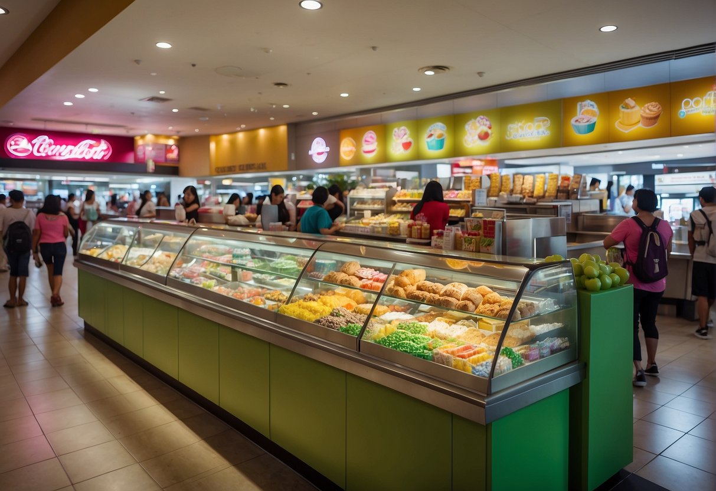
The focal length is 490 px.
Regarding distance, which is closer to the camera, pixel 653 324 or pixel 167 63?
pixel 653 324

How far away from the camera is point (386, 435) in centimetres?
247

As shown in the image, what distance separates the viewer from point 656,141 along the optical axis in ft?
23.2

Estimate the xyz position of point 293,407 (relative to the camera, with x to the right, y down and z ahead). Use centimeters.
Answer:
(-40, 100, 303)

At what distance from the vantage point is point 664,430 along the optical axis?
11.4 feet

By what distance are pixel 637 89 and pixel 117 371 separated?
7.40m

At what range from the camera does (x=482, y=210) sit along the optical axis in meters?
4.46

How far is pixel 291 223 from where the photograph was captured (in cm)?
760

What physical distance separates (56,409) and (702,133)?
7750 mm

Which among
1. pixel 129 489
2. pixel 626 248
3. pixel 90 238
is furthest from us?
pixel 90 238

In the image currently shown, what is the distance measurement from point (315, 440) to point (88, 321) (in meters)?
4.43

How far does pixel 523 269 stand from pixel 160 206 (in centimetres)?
1302

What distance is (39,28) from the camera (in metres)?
6.48

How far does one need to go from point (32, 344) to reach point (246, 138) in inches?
334

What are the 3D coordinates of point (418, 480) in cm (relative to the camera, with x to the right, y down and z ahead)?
(29, 111, 234)

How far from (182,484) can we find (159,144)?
503 inches

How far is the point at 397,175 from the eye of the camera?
10359 mm

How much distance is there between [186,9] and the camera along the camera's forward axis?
4.80 meters

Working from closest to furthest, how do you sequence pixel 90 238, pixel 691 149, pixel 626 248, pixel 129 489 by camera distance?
pixel 129 489
pixel 626 248
pixel 90 238
pixel 691 149

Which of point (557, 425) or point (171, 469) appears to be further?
point (171, 469)

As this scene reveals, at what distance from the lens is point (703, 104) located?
6289mm

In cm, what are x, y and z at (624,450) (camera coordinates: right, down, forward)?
(157, 121, 291)

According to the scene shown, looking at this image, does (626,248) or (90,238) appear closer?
(626,248)
